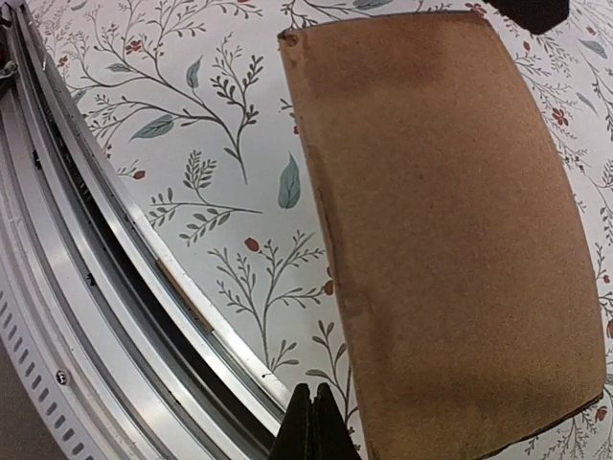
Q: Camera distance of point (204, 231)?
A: Around 0.171m.
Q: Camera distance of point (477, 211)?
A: Around 0.062m.
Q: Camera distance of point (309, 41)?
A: Around 0.073m.
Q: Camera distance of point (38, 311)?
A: Around 0.169m.
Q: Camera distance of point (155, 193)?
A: Around 0.179m.
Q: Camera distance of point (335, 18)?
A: Around 0.196m.
